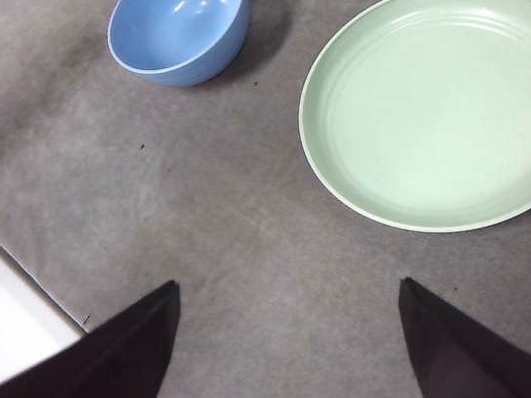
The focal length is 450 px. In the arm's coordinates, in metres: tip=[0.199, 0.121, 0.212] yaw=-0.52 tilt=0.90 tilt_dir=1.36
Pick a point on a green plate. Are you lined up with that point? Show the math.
Green plate: at (449, 103)
Going straight down, the gripper lands at: (396, 363)
Error right in the image ≈ 0.059 m
Error up in the image ≈ 0.180 m
Image right, in the arm's axes = (cos(yaw), sin(yaw)) = (cos(-0.52), sin(-0.52)) = (0.868, -0.497)
Image up, in the arm's axes = (-sin(yaw), cos(yaw)) = (0.497, 0.868)
Move = error right × image right + error up × image up = 0.059 × (0.868, -0.497) + 0.180 × (0.497, 0.868) = (0.141, 0.127) m
New position = tip + move = (0.199, 0.121) + (0.141, 0.127) = (0.340, 0.248) m
Length of the move = √(0.141² + 0.127²) = 0.190 m
Lined up (within 0.02 m)? 0.190 ≥ 0.02, so no
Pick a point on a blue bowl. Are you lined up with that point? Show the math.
Blue bowl: at (177, 25)
Going straight down, the gripper lands at: (396, 363)
Error right in the image ≈ -0.182 m
Error up in the image ≈ 0.323 m
Image right, in the arm's axes = (cos(yaw), sin(yaw)) = (cos(-0.52), sin(-0.52)) = (0.868, -0.497)
Image up, in the arm's axes = (-sin(yaw), cos(yaw)) = (0.497, 0.868)
Move = error right × image right + error up × image up = -0.182 × (0.868, -0.497) + 0.323 × (0.497, 0.868) = (0.003, 0.371) m
New position = tip + move = (0.199, 0.121) + (0.003, 0.371) = (0.202, 0.492) m
Length of the move = √(0.003² + 0.371²) = 0.371 m
Lined up (within 0.02 m)? 0.371 ≥ 0.02, so no
